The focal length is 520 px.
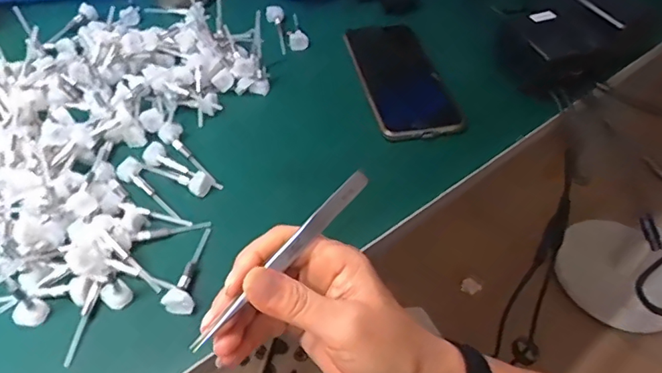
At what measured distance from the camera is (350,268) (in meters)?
0.289

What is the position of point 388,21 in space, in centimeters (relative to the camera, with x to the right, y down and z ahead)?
(6.2, -17.8, 56.2)

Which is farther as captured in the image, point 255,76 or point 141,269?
point 255,76

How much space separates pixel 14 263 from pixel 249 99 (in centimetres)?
23.9

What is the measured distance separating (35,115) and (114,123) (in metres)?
0.069

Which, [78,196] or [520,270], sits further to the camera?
[520,270]

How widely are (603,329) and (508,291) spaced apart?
0.674 ft

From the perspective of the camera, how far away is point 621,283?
1231 millimetres

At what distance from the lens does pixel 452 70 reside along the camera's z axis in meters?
0.533

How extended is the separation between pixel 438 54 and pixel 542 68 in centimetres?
10.8

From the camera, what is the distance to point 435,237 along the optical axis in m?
1.105

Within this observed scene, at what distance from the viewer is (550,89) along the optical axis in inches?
19.01

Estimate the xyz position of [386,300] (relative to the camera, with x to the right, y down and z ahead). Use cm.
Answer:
(3.1, 6.3, 28.7)

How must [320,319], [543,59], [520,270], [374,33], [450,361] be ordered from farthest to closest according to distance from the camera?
[520,270] → [374,33] → [543,59] → [450,361] → [320,319]

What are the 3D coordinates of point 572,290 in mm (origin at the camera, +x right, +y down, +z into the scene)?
(594, 255, 1282)

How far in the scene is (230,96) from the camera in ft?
1.587

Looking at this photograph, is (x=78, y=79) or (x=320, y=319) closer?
(x=320, y=319)

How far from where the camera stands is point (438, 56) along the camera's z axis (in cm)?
53.7

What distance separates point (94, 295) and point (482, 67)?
0.398m

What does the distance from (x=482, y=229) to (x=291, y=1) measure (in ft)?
2.196

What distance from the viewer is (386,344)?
0.882ft

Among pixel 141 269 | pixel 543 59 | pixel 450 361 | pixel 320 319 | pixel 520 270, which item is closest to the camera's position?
pixel 320 319

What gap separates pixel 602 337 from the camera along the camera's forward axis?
109.8cm
